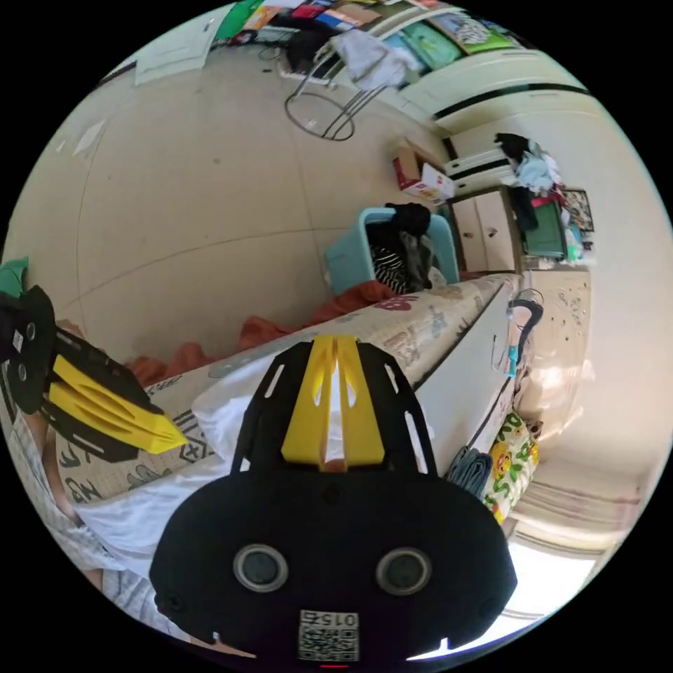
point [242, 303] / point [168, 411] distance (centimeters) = 44.0
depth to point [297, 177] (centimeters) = 55.2
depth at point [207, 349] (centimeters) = 50.1
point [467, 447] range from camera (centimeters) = 48.9
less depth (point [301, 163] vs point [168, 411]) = point [168, 411]
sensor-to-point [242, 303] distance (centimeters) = 54.0
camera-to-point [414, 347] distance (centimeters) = 29.0
